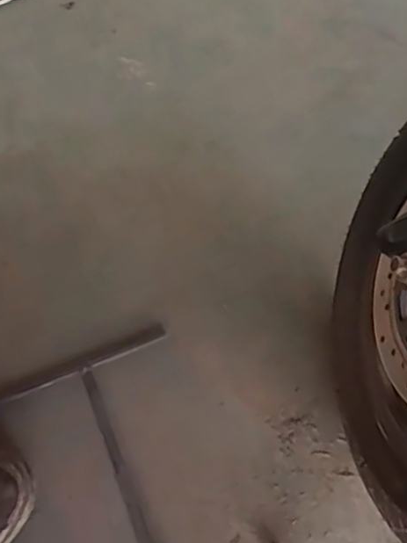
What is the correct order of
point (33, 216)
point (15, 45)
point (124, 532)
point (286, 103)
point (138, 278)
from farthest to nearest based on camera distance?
point (15, 45), point (286, 103), point (33, 216), point (138, 278), point (124, 532)

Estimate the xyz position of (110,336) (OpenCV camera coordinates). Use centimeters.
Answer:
(-10.6, 7.1, 64.7)

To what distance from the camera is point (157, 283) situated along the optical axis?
66.9cm

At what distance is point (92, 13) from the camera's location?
1010 millimetres

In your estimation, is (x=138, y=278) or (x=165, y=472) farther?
(x=138, y=278)

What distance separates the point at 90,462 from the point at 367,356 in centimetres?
30.0

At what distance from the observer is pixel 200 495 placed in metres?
0.58

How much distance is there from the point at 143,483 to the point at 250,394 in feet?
0.47

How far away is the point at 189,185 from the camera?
29.40 inches

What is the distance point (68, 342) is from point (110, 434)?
11.6cm

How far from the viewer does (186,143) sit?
779 mm

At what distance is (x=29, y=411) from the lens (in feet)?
1.98

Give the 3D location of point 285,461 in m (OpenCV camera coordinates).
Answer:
(0.085, 0.193, 0.596)

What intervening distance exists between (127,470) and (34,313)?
21.7cm

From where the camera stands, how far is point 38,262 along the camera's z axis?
28.74 inches

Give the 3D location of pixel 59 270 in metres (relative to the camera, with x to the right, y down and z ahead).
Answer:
(-0.184, -0.004, 0.713)

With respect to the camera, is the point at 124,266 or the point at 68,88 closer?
the point at 124,266

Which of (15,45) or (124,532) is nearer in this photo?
(124,532)

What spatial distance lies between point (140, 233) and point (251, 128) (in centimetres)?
25.6

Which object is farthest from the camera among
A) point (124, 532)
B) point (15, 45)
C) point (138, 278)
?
point (15, 45)

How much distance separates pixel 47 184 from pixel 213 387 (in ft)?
1.23

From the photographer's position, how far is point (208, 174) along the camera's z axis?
767 mm

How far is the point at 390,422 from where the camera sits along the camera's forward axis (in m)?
0.52
